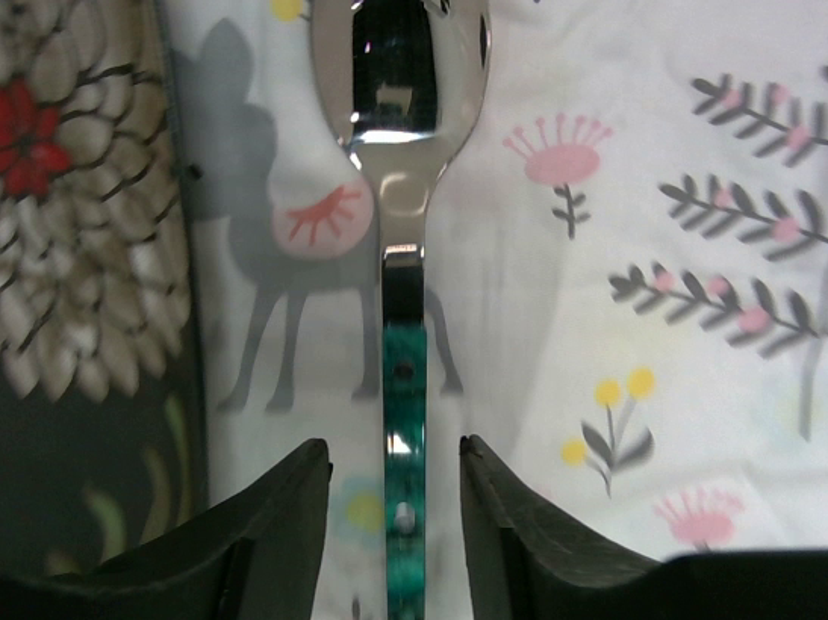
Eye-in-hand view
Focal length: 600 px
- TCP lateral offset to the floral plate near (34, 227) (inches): left by 3.8
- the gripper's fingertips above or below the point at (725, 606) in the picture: above
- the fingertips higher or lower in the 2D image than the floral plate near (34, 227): lower
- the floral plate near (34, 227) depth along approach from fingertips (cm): 5.2
